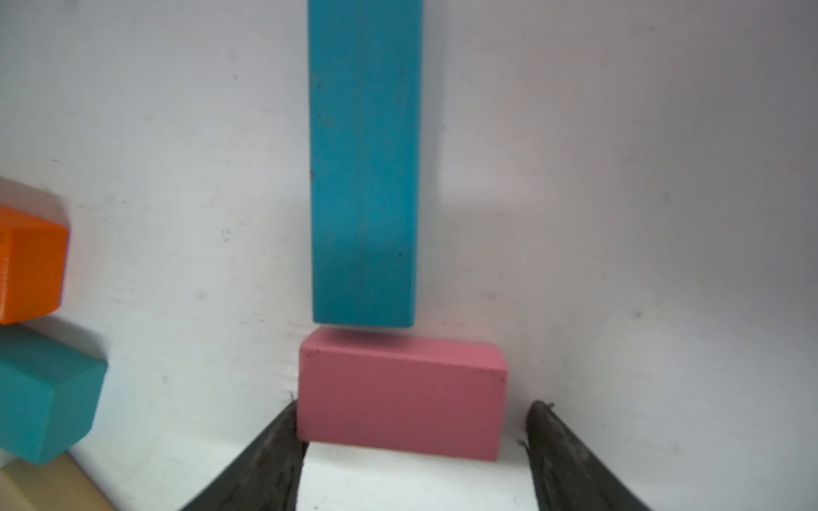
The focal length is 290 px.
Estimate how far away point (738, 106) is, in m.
0.082
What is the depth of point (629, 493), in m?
0.062
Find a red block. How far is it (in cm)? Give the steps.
Location: (401, 392)
Opposite edges: (299, 382), (504, 403)
Span in the image = sqrt((504 - 299)**2 + (403 - 382)**2) = 206 px
Actual span ~ 5.4 cm
Depth = focal length * actual span / span in the image = 290 * 5.4 / 206 = 7.6 cm
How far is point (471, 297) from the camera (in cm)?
9.2
